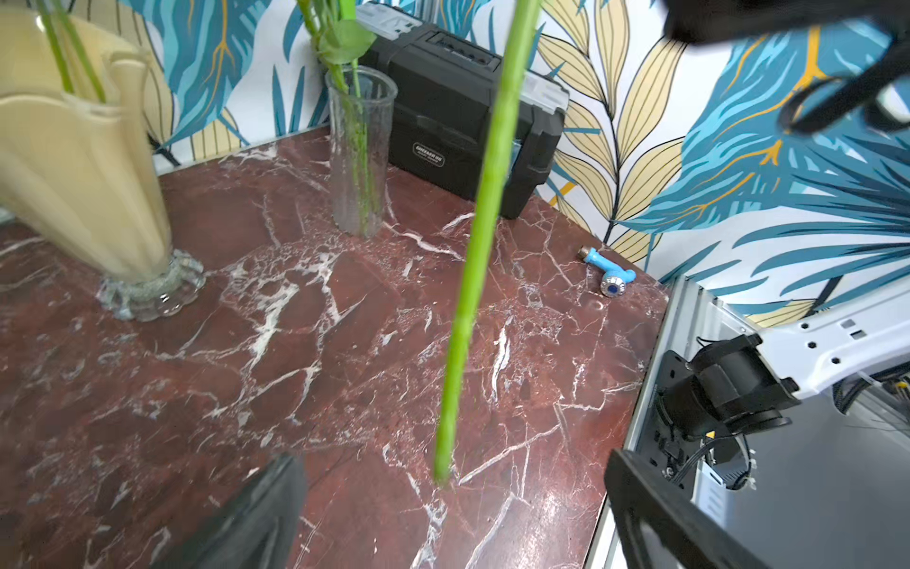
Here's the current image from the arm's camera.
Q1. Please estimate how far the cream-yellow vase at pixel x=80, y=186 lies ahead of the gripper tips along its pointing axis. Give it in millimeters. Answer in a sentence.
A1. Ignoring sideways offset, the cream-yellow vase at pixel x=80, y=186 is ahead of the fingertips along the approach axis by 171 millimeters.

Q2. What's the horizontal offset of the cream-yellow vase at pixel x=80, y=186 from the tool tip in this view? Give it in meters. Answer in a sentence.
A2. Taken left-right from the claw, the cream-yellow vase at pixel x=80, y=186 is located 0.269 meters left.

